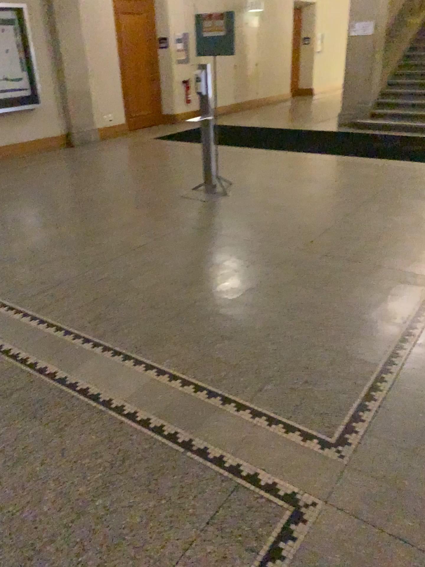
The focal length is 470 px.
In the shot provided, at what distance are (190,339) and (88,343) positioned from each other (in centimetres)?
58

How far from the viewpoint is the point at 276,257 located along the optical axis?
3682 millimetres

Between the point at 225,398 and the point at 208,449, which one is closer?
the point at 208,449

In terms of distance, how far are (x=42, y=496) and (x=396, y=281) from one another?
8.31ft

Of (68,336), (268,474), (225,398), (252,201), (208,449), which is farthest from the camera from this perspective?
(252,201)

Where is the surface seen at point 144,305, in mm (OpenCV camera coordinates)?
(-439, 184, 3039)

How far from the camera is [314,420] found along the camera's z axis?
2039 millimetres

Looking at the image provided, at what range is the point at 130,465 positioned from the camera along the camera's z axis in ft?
6.08

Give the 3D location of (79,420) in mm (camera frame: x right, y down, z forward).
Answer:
(-586, 637, 2084)

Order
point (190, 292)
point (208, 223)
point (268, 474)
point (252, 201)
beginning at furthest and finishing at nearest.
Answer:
point (252, 201), point (208, 223), point (190, 292), point (268, 474)

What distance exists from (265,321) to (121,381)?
3.09 ft

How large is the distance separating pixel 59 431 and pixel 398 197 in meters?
4.20

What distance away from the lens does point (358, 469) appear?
180 cm

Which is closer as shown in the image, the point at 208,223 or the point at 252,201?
the point at 208,223

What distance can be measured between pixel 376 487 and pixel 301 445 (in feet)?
1.05

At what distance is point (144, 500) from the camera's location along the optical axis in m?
1.70

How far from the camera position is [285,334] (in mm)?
2680

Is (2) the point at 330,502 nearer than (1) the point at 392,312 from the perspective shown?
Yes

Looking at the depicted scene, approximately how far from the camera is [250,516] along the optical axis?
1.64m

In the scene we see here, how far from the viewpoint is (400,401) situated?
2.14 metres

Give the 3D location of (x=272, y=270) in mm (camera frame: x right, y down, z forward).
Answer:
(448, -52, 3463)

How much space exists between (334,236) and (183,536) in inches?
116

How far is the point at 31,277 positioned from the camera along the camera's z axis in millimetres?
3518
